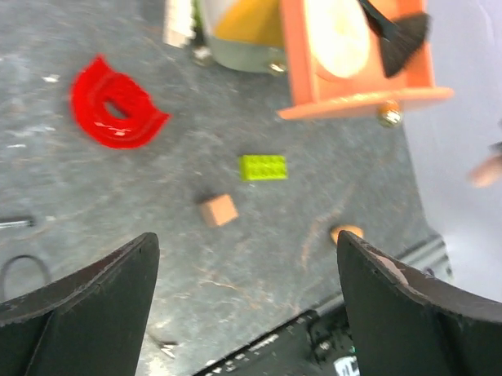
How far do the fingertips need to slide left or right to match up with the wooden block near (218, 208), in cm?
left: 3.5 cm
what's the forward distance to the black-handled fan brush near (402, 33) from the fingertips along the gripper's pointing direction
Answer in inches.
approx. 11.5 in
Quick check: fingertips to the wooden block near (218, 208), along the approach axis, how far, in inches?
approx. 6.7 in
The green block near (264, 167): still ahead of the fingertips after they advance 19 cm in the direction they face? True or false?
true
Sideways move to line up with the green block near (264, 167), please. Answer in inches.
right: 0.8 in
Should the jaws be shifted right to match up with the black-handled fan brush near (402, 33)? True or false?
true
